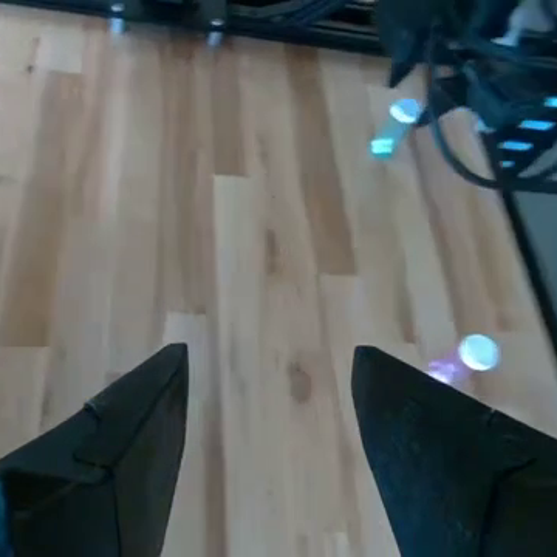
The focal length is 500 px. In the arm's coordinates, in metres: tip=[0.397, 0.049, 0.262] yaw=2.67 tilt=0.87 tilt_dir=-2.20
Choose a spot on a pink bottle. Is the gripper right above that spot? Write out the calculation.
Pink bottle: at (475, 355)
Spot straight below the gripper: (178, 498)
Offset right in the image ~ 0.213 m
Offset up in the image ~ 0.098 m
Image right, in the arm's axes = (cos(yaw), sin(yaw)) = (cos(2.67), sin(2.67)) = (-0.891, 0.454)
Image up, in the arm's axes = (-sin(yaw), cos(yaw)) = (-0.454, -0.891)
Move = offset right * image right + offset up * image up = 0.213 * (-0.891, 0.454) + 0.098 * (-0.454, -0.891) = (-0.234, 0.009) m
Target = tip + move = (0.397, 0.049) + (-0.234, 0.009) = (0.163, 0.058) m
Distance to move = sqrt((-0.234)**2 + 0.009**2) = 0.234 m
Lined up (within 0.02 m)? 0.234 >= 0.02, so no
